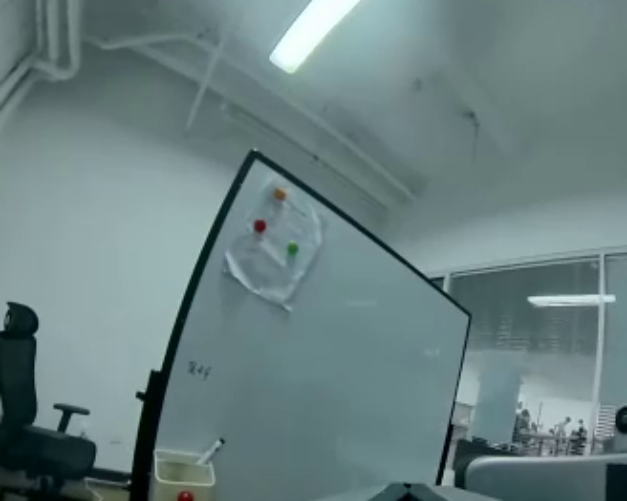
- Give the pixel coordinates of the box.
= (x=182, y=477)
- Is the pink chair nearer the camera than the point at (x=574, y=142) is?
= not in frame
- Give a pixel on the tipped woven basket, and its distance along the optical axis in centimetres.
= not in the image
- If I'm looking through this camera, how far away is the point at (x=620, y=301) (centimetres)? Leave out the unit.
= 109.1
- How far is the point at (x=392, y=371) from me, looking through this camera (centimetres)? Leave out the unit.
= 93.1
